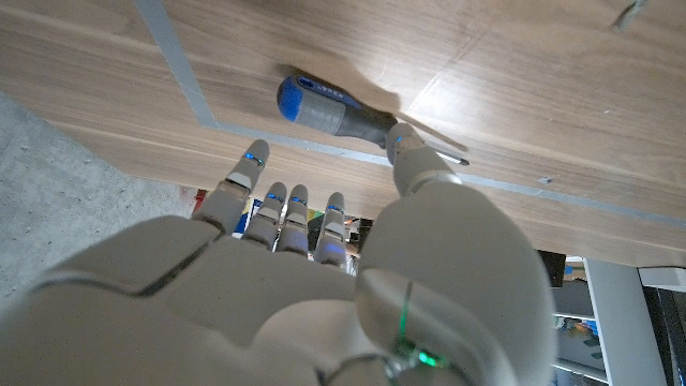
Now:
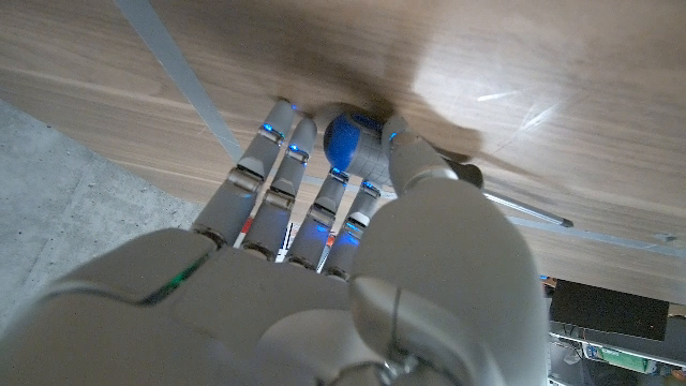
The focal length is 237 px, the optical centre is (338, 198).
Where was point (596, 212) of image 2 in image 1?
[499, 159]
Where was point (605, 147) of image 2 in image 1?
[492, 91]
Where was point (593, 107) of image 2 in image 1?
[479, 54]
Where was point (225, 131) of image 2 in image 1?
[190, 79]
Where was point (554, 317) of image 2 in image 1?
hidden
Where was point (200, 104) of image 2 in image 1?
[167, 45]
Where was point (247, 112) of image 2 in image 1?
[214, 55]
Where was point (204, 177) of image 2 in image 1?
[160, 141]
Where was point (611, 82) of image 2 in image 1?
[485, 31]
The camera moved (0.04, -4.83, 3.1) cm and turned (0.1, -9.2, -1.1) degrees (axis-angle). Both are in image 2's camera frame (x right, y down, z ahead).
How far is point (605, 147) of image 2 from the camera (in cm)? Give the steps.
In image 1: (492, 91)
Lens distortion: small, but non-square pixels can throw off triangulation
Depth ~ 13.5 cm
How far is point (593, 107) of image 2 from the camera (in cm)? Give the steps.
In image 1: (479, 54)
Lens distortion: small, but non-square pixels can throw off triangulation
Depth ~ 11.3 cm
